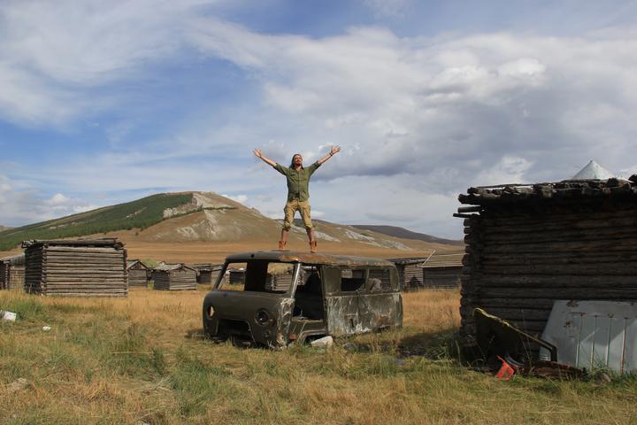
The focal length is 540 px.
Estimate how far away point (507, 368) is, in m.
6.930
